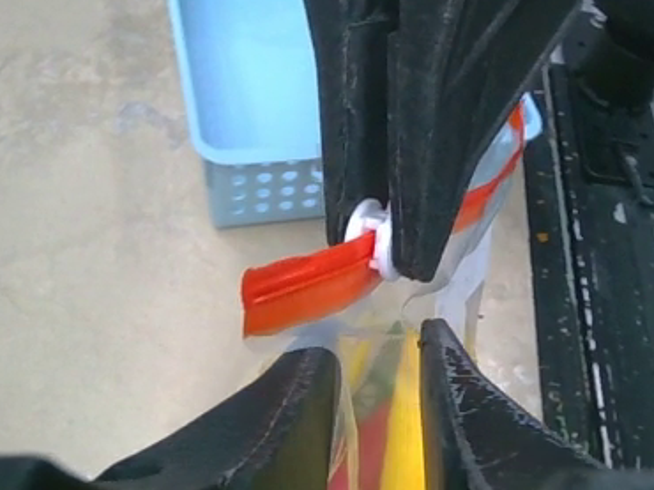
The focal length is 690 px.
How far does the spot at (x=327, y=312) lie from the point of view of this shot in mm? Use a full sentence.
The z-distance from the camera to the spot at (x=327, y=312) is 130mm.
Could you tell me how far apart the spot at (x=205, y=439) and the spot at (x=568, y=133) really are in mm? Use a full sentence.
The distance of the spot at (x=205, y=439) from the spot at (x=568, y=133) is about 490mm.
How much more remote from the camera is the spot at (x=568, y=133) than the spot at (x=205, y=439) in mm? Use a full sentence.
The additional distance from the camera to the spot at (x=568, y=133), beyond the spot at (x=205, y=439), is 432mm.
